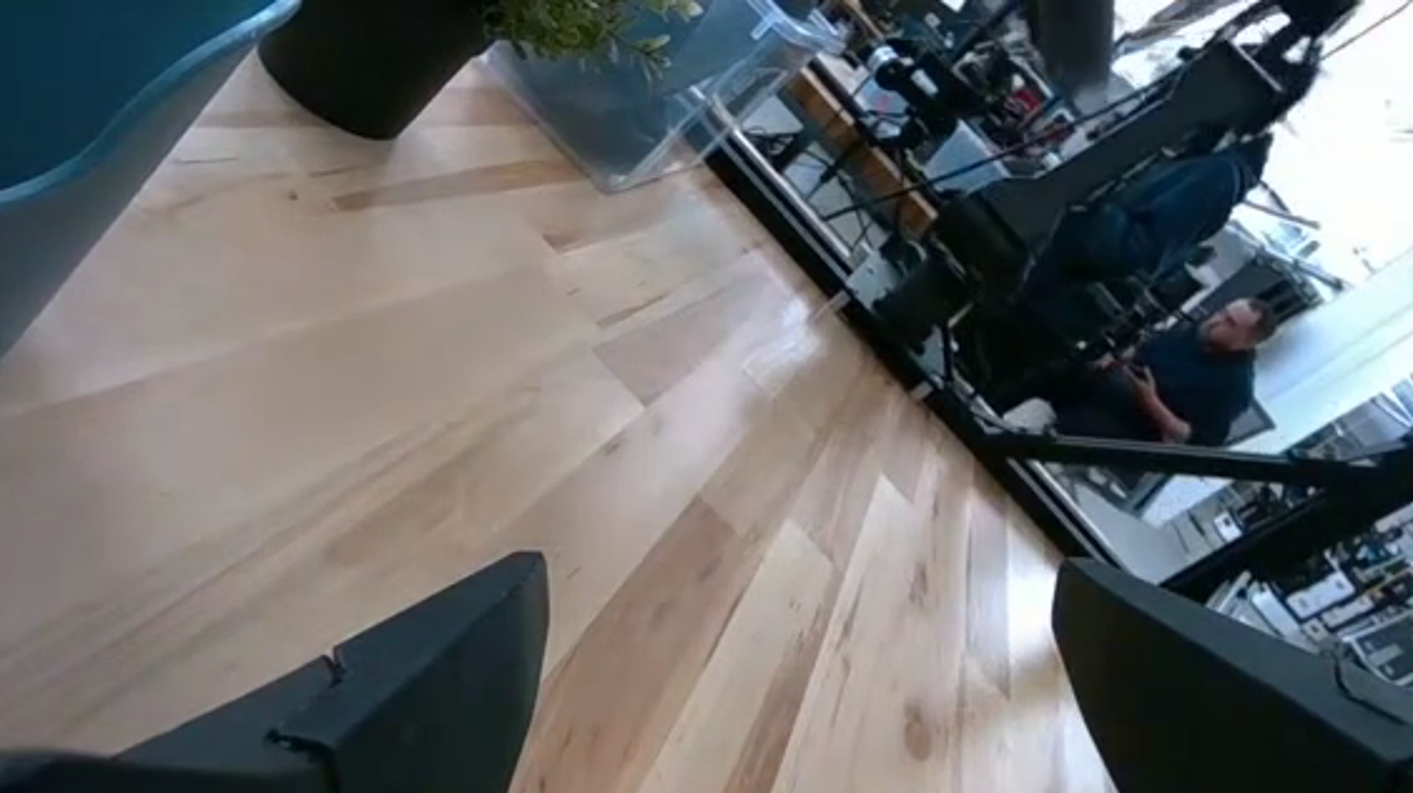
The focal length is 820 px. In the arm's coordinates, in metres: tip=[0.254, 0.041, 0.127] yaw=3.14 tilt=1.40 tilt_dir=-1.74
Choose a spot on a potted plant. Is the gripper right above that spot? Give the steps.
Potted plant: at (367, 53)
Where the gripper would land: below the image
Error right in the image ~ -0.150 m
Error up in the image ~ 0.314 m
Image right, in the arm's axes = (cos(yaw), sin(yaw)) = (cos(3.14), sin(3.14)) = (-1.000, 0.002)
Image up, in the arm's axes = (-sin(yaw), cos(yaw)) = (-0.002, -1.000)
Move = error right * image right + error up * image up = -0.150 * (-1.000, 0.002) + 0.314 * (-0.002, -1.000) = (0.149, -0.314) m
Target = tip + move = (0.254, 0.041) + (0.149, -0.314) = (0.403, -0.273) m
Length of the move = sqrt(0.149**2 + (-0.314)**2) = 0.348 m
Lined up (within 0.02 m)? 0.348 >= 0.02, so no
